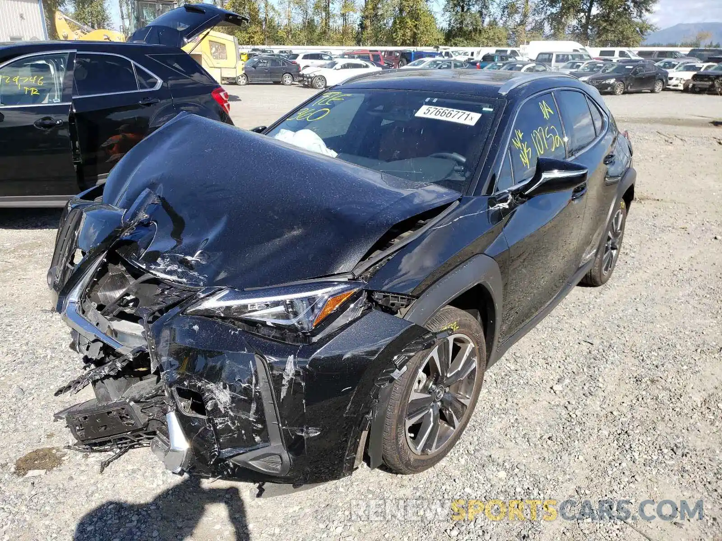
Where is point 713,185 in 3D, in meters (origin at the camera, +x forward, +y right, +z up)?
(8.64, 5.38, 1.29)

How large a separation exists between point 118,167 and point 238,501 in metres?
1.97

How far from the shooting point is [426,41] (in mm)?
50938

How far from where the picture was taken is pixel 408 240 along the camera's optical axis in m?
2.38

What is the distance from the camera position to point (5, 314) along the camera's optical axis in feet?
13.1

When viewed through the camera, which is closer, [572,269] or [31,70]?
[572,269]

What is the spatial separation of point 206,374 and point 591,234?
3.11 m

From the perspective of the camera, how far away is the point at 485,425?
308 cm

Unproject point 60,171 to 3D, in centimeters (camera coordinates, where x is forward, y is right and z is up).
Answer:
(544, -289, 95)

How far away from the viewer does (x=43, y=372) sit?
3.35 m

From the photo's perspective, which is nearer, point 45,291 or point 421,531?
point 421,531

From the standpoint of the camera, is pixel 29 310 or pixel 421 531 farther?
pixel 29 310

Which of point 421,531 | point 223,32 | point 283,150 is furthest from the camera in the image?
point 223,32

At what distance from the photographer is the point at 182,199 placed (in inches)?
104

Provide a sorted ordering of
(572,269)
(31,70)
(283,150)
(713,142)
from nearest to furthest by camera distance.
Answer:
(283,150), (572,269), (31,70), (713,142)

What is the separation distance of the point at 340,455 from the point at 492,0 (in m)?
62.4

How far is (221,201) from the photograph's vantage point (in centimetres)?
255

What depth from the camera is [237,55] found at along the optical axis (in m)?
25.6

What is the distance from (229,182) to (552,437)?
2.12 meters

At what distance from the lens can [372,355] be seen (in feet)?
6.57

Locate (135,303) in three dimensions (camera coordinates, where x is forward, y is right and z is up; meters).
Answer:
(2.48, -0.99, -0.14)

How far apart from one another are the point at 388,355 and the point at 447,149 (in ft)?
4.90

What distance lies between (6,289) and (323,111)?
2865mm
